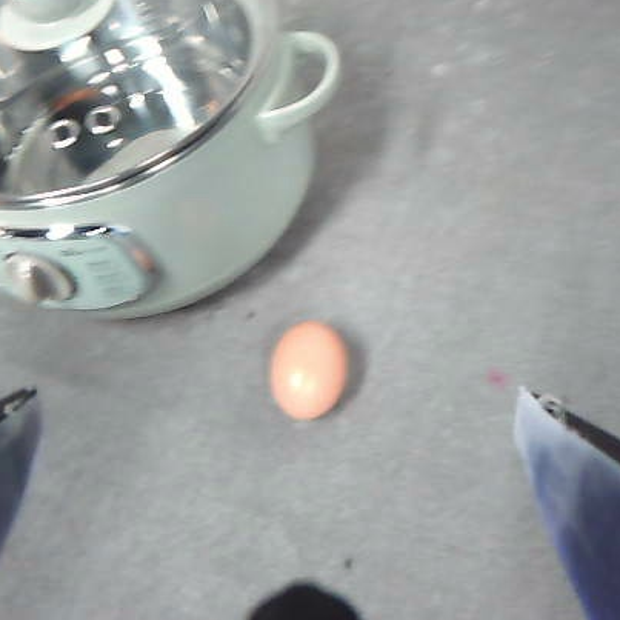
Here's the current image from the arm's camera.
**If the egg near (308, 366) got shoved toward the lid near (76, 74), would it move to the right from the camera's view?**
No.

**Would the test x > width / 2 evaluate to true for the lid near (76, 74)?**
No.

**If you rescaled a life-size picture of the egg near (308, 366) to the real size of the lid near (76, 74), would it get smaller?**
No.

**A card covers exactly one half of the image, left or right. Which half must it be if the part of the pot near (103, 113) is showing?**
Right.

